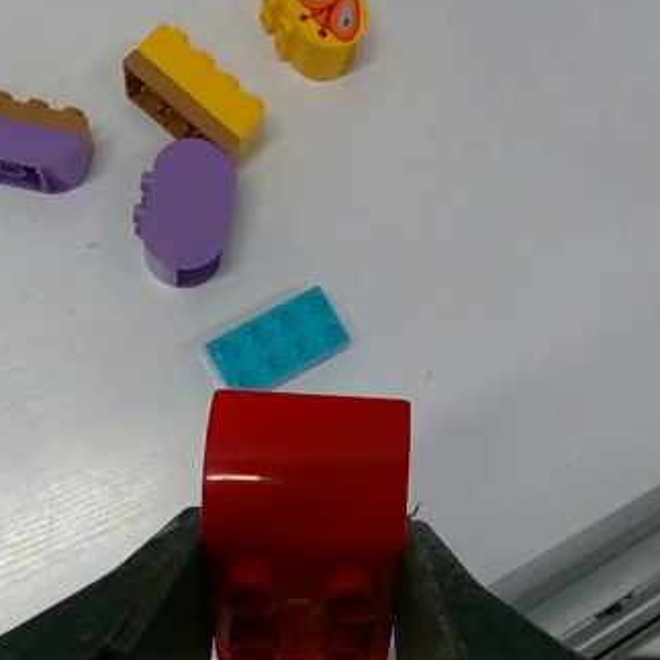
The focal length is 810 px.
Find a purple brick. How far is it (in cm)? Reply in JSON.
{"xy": [189, 189], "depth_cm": 36.7}
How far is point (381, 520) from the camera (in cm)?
12.6
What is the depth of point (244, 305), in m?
0.399
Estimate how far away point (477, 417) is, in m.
0.417
